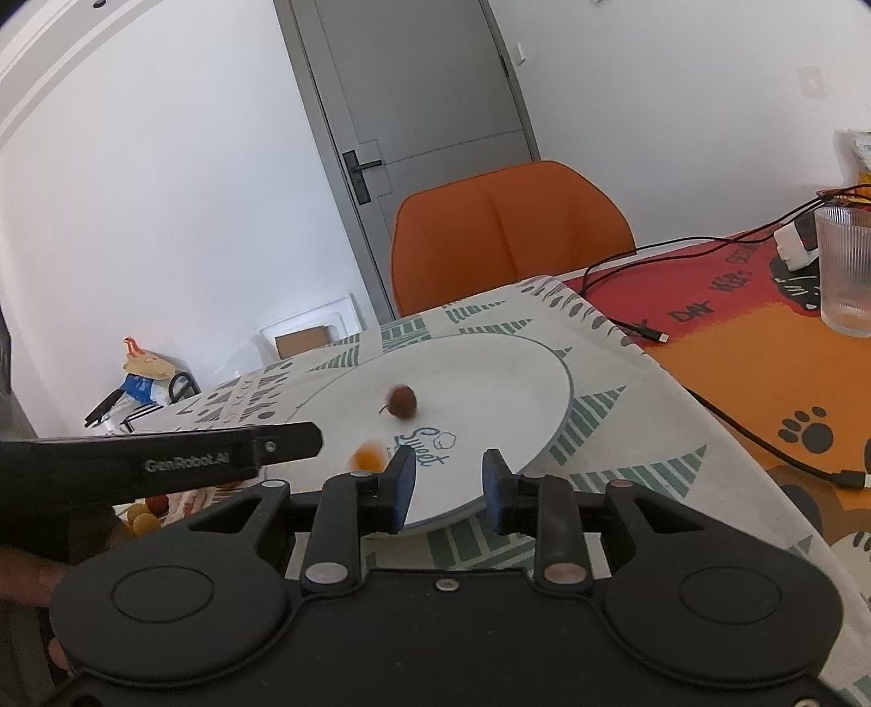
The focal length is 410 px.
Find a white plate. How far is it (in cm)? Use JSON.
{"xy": [488, 391], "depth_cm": 29.4}
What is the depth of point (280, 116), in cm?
136.8
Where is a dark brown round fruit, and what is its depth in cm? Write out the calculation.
Position in the image: (400, 398)
Edges: (402, 385), (402, 419)
Size in the image = 419 - 385 = 34 px
Actual size ≈ 2.6 cm
Distance from the camera = focal length · actual size / size in the image = 410 · 2.6 / 34 = 31.4 cm
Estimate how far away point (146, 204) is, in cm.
139.2
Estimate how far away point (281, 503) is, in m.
0.08
